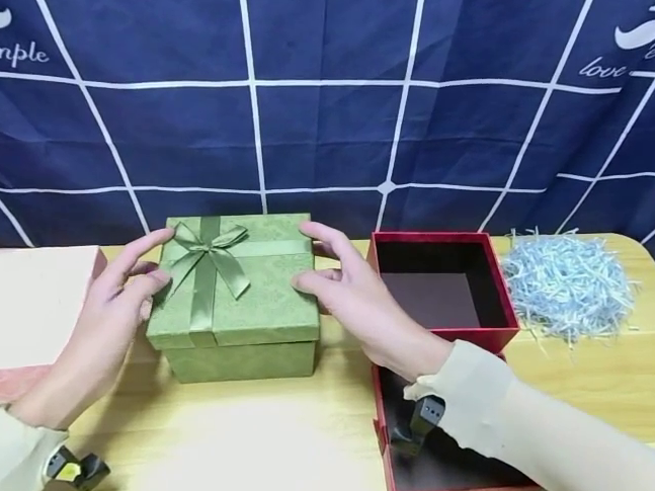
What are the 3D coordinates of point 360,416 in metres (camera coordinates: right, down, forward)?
(0.036, 0.209, 0.516)

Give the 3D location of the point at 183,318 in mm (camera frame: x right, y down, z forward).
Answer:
(-127, 72, 422)

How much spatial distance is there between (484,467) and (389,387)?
12.9 cm

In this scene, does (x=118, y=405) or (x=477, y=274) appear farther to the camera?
(x=477, y=274)

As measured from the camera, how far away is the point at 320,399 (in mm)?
531

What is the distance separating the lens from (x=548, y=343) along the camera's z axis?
58.7 centimetres

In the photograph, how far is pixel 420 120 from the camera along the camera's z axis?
51.4 cm

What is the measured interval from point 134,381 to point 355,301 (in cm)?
29.5

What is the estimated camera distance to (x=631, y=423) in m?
0.515

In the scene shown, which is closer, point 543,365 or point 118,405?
point 118,405

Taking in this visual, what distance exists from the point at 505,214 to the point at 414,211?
12.6 centimetres

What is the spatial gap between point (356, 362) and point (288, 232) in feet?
0.642

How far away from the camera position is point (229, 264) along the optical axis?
0.457 metres

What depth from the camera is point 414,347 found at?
376mm

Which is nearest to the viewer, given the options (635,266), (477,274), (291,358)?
(291,358)

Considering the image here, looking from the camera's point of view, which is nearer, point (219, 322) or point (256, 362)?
point (219, 322)

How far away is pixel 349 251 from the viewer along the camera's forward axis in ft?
1.461

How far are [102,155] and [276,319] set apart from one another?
0.287 m

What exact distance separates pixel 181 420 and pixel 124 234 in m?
0.277

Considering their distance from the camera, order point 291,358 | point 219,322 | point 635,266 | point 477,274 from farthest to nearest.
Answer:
1. point 635,266
2. point 477,274
3. point 291,358
4. point 219,322

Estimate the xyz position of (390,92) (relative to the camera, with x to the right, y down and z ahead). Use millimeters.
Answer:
(67, -178, 490)

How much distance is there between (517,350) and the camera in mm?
581

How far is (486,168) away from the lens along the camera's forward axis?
57.4cm
